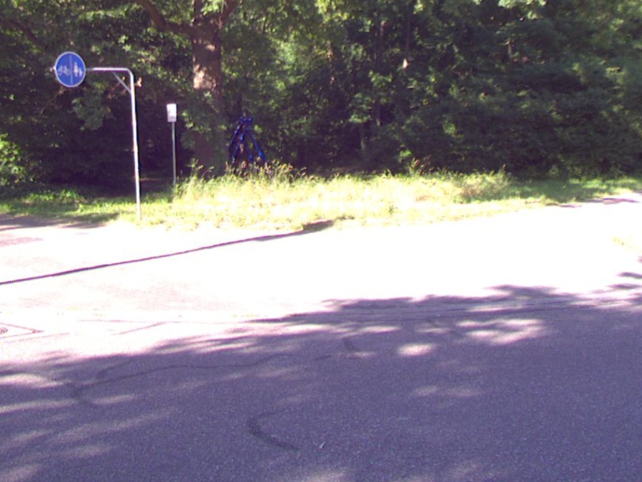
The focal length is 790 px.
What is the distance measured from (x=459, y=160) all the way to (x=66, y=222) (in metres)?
16.4

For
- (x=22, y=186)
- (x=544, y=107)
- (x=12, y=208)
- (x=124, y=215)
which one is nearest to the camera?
(x=124, y=215)

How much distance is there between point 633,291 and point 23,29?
1520 cm

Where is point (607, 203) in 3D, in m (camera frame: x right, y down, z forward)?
(6.55, -0.92, 19.82)

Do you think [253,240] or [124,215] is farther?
[124,215]

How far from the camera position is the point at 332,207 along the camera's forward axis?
1705 centimetres

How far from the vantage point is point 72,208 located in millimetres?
18572

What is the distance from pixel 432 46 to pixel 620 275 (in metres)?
23.8

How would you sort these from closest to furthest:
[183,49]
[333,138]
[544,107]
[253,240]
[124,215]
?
1. [253,240]
2. [124,215]
3. [183,49]
4. [544,107]
5. [333,138]

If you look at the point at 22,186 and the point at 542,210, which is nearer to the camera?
the point at 542,210

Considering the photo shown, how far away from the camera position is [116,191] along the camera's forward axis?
2465 cm

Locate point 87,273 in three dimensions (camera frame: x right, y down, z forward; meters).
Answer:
(-3.02, 0.43, 9.97)

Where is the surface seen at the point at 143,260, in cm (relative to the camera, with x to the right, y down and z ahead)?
(-249, 29, 1092)

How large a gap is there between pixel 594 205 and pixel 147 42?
12459mm

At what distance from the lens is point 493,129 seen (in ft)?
92.3

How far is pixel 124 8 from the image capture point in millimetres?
22094

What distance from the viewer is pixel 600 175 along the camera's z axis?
28414 mm

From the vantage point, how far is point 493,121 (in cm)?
2803

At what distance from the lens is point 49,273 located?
389 inches

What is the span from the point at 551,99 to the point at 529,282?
20.0 metres

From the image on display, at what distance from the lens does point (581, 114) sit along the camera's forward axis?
27.8 metres

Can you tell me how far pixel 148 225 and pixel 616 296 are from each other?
314 inches
